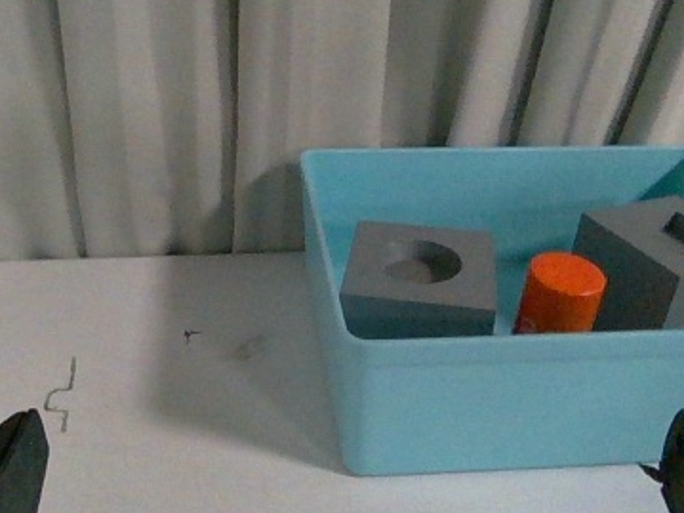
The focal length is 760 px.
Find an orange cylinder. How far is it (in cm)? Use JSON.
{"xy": [559, 292], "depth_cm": 44.9}
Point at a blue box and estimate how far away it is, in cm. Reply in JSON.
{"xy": [555, 397], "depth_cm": 40.4}
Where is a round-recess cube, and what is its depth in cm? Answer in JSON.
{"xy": [423, 281], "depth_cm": 47.3}
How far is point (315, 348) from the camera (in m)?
0.539
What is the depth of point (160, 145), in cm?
58.3
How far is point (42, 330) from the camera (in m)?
0.553
